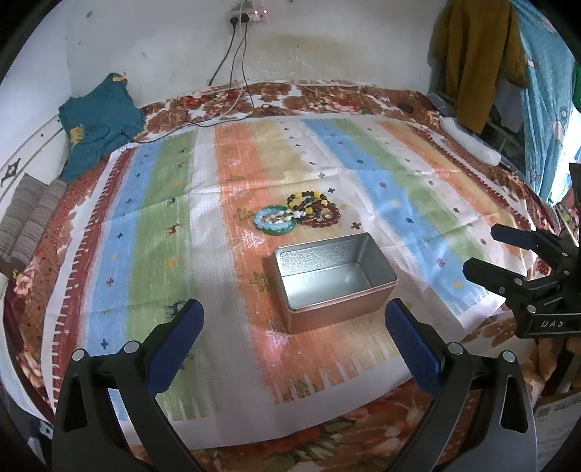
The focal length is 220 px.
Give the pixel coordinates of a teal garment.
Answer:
(98, 123)

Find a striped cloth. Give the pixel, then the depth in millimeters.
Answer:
(163, 189), 446 millimeters

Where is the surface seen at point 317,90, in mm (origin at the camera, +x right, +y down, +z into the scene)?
(111, -728, 909)

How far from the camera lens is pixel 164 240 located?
1.157 ft

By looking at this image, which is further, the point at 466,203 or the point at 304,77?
the point at 304,77

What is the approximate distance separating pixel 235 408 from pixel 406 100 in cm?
142.3

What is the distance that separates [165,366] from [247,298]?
230 mm

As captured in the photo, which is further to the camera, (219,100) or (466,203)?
(219,100)

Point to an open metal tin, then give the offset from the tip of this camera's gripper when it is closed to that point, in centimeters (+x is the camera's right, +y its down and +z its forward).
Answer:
(334,276), offset (6.1, 2.1, 20.1)

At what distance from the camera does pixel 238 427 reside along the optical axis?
0.571 feet

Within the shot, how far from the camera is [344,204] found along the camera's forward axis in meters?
0.442

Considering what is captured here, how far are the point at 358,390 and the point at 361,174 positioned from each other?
0.456m

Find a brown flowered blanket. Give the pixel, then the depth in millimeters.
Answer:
(327, 94), 900 millimeters

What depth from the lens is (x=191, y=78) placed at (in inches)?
30.75

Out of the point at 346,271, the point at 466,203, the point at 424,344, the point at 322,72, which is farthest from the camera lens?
the point at 322,72

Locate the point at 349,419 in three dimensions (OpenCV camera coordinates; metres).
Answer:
(0.060, 0.198, 0.182)

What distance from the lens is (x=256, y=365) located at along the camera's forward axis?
0.760 ft

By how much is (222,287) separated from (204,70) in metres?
1.047

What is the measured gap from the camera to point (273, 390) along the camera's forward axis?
0.692 ft

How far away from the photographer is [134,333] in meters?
0.234

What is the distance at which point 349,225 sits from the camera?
0.404 m
